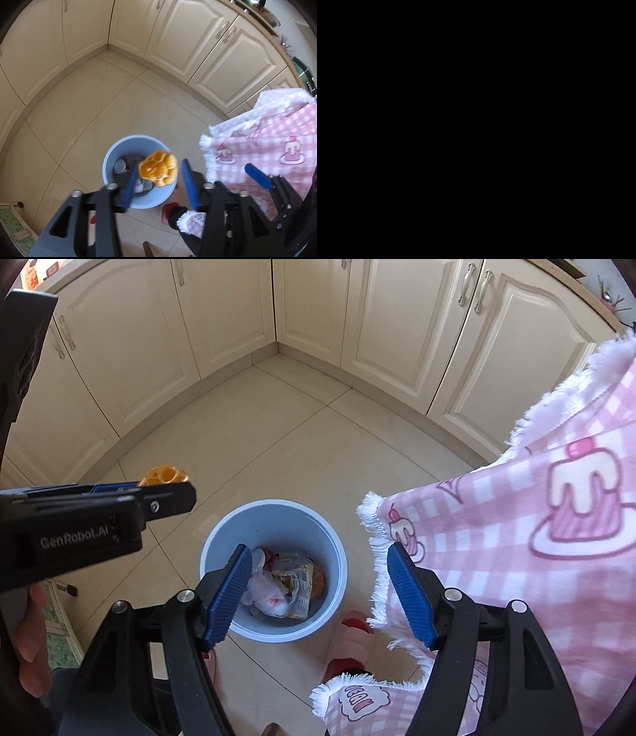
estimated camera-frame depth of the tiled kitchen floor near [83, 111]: 0.625 m
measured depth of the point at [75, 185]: 0.470 m
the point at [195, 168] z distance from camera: 0.721 m
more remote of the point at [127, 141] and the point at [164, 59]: the point at [164, 59]
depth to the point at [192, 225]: 0.268 m
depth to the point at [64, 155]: 0.499 m
